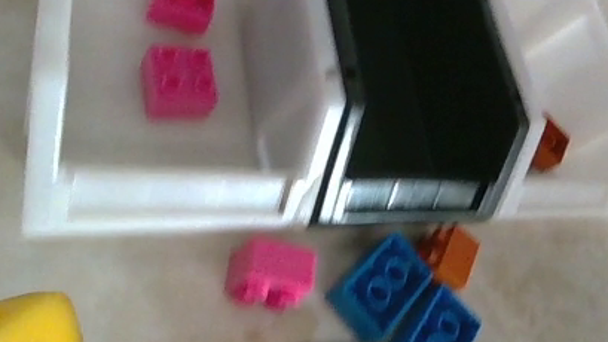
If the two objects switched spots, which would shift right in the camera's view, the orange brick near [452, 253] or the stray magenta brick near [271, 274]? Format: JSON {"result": "the stray magenta brick"}
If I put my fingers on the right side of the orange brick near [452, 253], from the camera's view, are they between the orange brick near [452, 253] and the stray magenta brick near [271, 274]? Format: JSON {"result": "no"}
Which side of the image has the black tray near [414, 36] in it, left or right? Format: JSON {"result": "right"}
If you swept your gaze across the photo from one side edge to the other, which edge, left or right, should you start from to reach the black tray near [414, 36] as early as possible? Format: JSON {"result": "right"}
